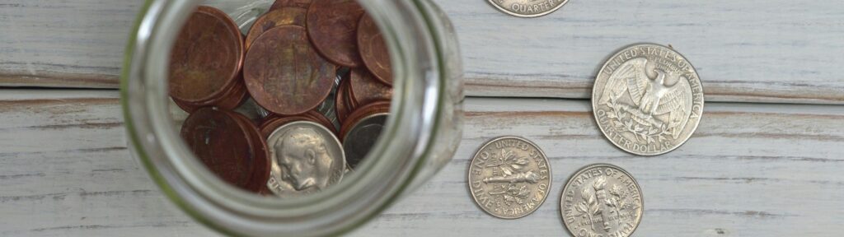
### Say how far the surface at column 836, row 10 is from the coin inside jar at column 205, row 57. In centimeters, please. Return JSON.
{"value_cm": 14.1}

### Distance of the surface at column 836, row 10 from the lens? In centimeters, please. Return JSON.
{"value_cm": 29.2}

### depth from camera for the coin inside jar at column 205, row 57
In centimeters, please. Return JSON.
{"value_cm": 25.0}

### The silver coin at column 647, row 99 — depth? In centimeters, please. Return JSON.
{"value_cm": 28.5}

